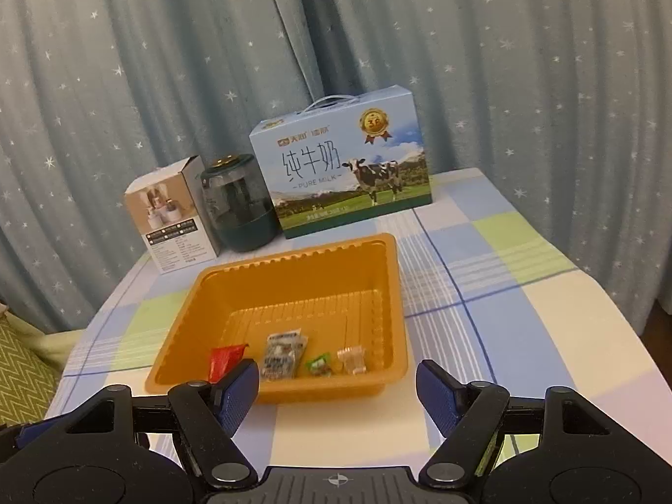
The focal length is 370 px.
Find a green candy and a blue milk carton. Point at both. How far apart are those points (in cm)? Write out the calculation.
Green candy: pixel (319, 364), depth ~ 37.9 cm
Blue milk carton: pixel (342, 175), depth ~ 60.2 cm
Difference in the image plane ~ 26.4 cm
Depth difference = 60.2 - 37.9 = 22.3 cm
Total distance = sqrt(difference in the image plane**2 + depth difference**2) = sqrt(26.4**2 + 22.3**2) = 34.6 cm
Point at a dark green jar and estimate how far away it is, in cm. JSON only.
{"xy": [240, 207], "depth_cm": 62.3}
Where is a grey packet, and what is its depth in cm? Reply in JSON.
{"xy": [281, 356], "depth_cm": 39.1}
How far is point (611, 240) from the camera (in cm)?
93.9
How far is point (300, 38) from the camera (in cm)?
59.9
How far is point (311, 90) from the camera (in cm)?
66.2
